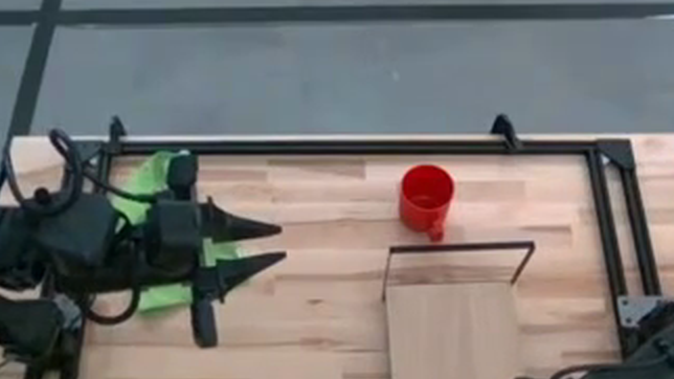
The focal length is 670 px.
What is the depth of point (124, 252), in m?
0.608
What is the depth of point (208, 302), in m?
0.598
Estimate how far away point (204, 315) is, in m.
0.594
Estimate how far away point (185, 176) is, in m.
0.641
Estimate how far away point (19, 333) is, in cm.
88.3
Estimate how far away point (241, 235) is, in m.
0.669
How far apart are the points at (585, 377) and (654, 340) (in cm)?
7.4
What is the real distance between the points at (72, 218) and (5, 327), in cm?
42.2
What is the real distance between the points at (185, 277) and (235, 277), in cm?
5.1
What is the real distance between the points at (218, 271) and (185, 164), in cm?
11.2
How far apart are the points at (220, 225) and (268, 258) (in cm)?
5.6
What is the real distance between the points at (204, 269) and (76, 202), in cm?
13.1
